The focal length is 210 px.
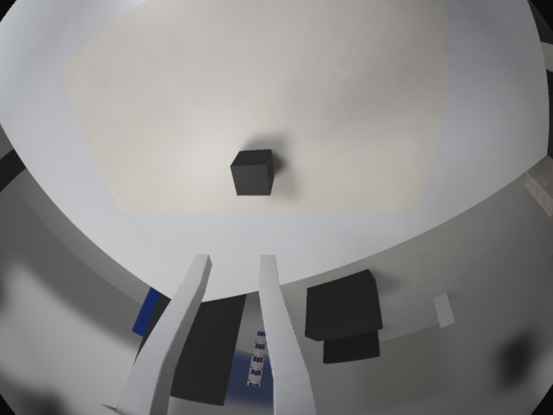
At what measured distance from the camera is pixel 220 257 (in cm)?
31.1

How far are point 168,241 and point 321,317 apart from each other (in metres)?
1.521

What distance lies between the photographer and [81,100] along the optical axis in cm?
15.0

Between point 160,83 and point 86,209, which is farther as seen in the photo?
point 86,209

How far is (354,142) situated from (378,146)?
2.4 centimetres

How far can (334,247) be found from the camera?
26.6 centimetres

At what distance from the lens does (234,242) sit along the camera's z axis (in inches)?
11.12

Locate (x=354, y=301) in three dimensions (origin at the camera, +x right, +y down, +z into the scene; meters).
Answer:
(0.595, 0.721, 1.382)

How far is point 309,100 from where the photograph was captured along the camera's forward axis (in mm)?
152

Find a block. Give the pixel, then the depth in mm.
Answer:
(253, 172), 168 mm

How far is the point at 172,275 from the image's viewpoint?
0.387 metres

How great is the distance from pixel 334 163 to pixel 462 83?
0.160 metres

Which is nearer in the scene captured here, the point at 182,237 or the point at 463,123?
the point at 463,123

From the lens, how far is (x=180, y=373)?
2.664ft

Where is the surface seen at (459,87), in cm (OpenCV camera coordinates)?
(17.1, -11.2, 11.3)

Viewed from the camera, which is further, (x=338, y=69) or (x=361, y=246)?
(x=361, y=246)

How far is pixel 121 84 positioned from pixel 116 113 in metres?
0.037

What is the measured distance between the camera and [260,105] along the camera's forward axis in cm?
15.9
